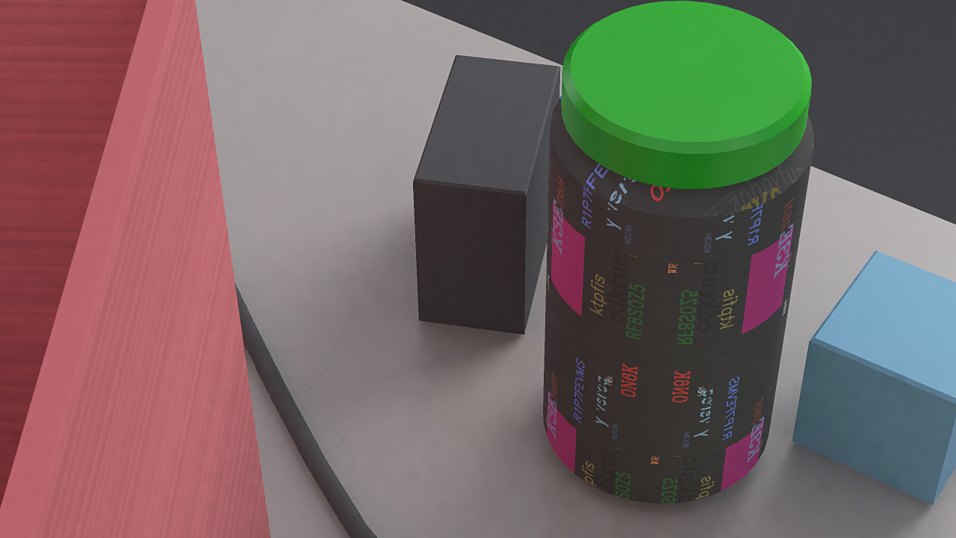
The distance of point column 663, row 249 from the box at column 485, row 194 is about 0.100 m.
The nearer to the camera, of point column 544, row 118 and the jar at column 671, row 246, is the jar at column 671, row 246.
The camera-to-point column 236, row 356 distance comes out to 0.405 m.
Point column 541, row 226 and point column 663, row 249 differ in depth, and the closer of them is point column 663, row 249.
